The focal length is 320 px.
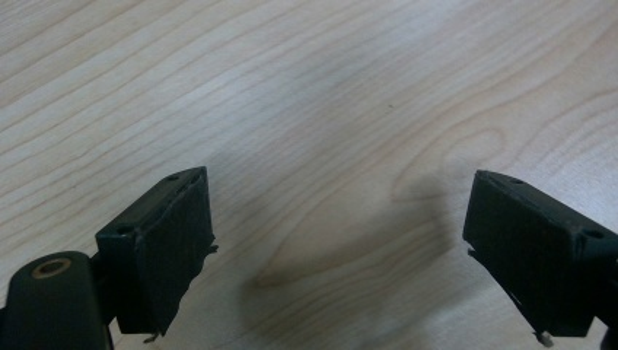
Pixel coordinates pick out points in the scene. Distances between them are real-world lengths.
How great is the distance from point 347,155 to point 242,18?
0.230 ft

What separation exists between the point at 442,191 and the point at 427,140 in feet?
0.06

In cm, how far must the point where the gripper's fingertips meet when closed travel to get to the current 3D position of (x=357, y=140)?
2.3

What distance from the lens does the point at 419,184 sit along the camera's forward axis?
11.5 cm

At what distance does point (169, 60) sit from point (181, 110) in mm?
22

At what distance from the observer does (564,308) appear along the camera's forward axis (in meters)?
0.06

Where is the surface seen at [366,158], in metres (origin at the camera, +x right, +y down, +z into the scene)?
(0.021, -0.006, 0.117)

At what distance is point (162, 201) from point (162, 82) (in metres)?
0.07

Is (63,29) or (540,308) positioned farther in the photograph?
(63,29)

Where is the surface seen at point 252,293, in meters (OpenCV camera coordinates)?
(-0.021, 0.043, 0.115)

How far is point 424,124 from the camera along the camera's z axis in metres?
0.12

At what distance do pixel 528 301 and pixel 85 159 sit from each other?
0.506ft

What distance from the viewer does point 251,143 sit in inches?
4.78

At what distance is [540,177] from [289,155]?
9.0 cm

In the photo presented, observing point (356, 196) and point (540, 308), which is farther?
point (356, 196)

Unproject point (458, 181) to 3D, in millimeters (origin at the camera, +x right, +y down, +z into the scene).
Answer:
(54, 2, 114)

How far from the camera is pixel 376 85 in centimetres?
12.0

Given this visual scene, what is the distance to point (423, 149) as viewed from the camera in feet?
0.38

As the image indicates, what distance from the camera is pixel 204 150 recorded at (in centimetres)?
12.3

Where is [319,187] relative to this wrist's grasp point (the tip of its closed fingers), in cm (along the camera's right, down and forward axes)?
(-0.6, -0.3, 0.4)

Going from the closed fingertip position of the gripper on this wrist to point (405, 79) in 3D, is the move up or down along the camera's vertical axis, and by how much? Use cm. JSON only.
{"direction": "up", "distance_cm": 4.4}

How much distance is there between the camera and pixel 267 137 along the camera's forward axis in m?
0.12

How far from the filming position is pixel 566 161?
0.366ft

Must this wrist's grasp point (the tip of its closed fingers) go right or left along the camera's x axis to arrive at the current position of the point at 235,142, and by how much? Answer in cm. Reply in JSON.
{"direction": "left", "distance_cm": 3.8}
